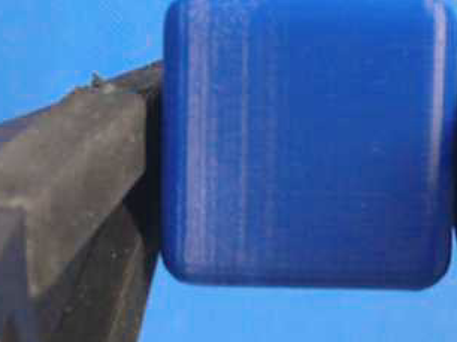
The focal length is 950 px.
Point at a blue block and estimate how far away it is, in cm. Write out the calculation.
Location: (309, 135)
Edge pixels: (162, 134), (456, 141)
Span in pixels = sqrt((456 - 162)^2 + (141 - 134)^2) = 294 px
Actual span: about 4.0 cm
Depth = focal length * actual span / span in pixels = 950 * 4.0 / 294 = 12.9 cm
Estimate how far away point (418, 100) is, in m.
0.126
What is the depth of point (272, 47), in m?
0.126
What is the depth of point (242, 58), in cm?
12.7
